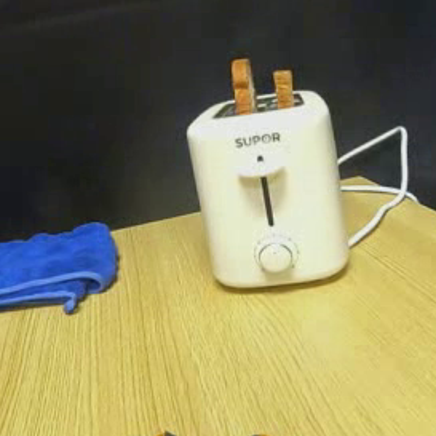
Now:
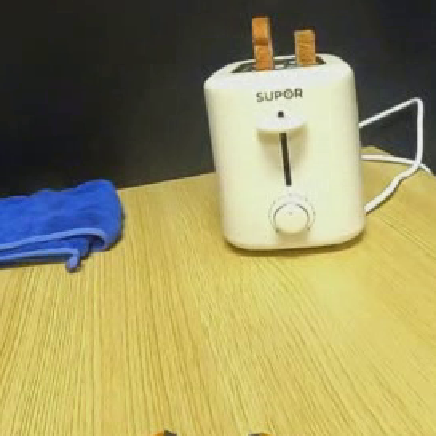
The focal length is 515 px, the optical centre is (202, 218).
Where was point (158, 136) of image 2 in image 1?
[148, 178]
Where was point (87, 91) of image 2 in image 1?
[77, 135]
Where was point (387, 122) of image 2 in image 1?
[371, 152]
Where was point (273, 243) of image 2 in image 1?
[260, 281]
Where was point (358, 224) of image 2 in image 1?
[341, 259]
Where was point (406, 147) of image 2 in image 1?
[391, 176]
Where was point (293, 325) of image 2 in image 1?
[278, 359]
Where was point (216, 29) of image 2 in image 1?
[199, 69]
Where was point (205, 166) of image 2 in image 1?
[193, 207]
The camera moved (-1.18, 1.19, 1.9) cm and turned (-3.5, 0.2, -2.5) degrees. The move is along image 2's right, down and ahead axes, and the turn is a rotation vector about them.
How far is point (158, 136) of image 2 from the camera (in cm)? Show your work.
In image 1: (148, 178)
Lens distortion: too large to triangulate
Depth by eye ≈ 63.3 cm
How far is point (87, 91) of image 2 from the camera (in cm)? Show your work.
In image 1: (77, 135)
Lens distortion: too large to triangulate
Depth by eye ≈ 59.3 cm
